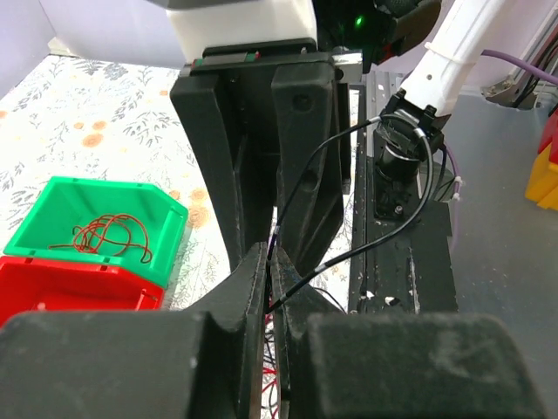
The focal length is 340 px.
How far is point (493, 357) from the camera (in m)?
0.031
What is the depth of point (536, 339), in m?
0.419
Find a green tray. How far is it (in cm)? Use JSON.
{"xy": [68, 202], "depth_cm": 47.8}
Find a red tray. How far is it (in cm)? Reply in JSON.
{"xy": [33, 284], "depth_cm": 41.7}
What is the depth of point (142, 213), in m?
0.489
